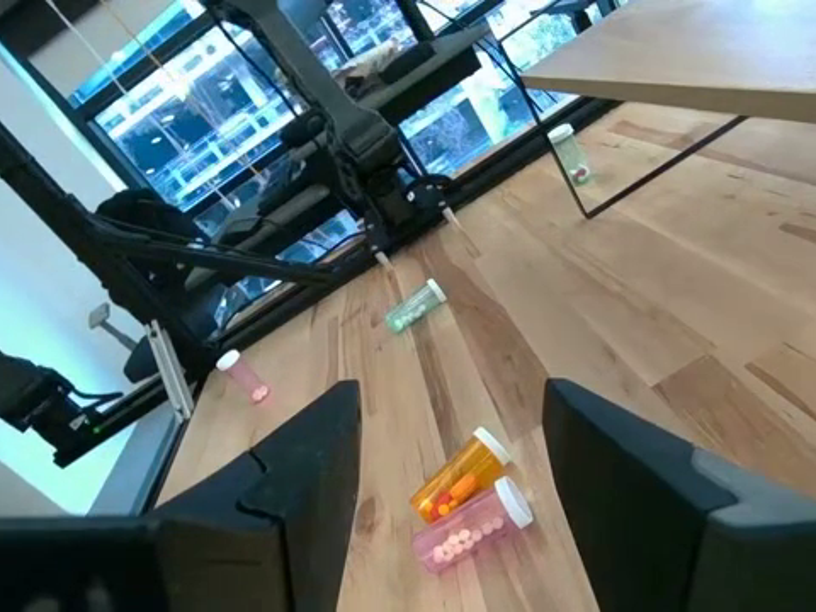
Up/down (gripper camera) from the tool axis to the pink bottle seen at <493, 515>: Down.
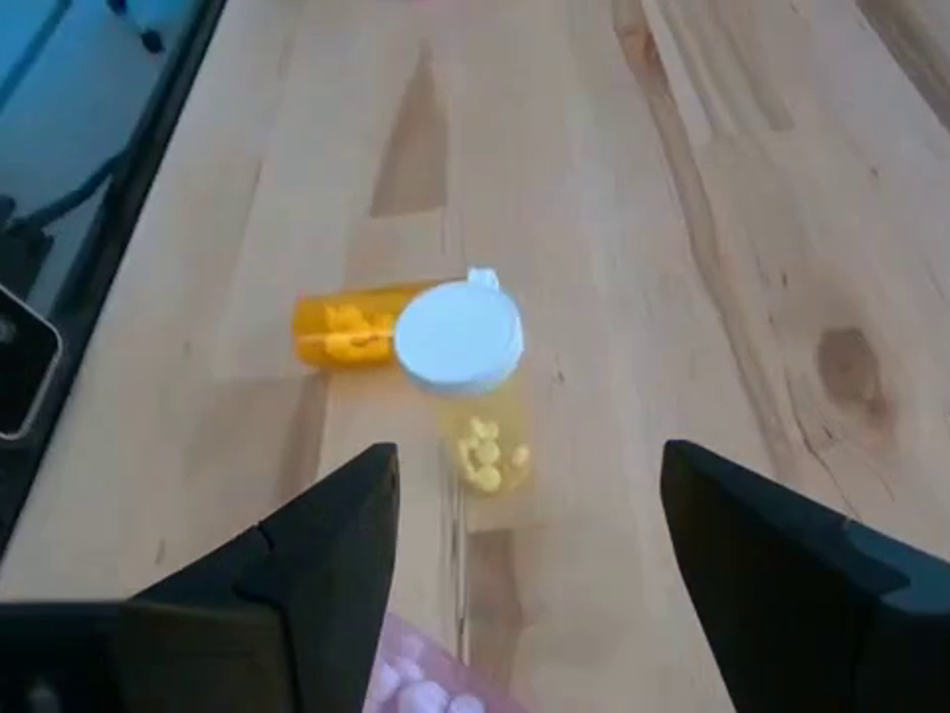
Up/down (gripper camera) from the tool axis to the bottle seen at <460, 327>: Up.
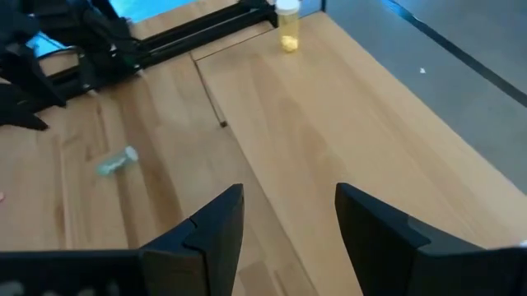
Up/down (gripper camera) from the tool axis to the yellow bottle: Up.
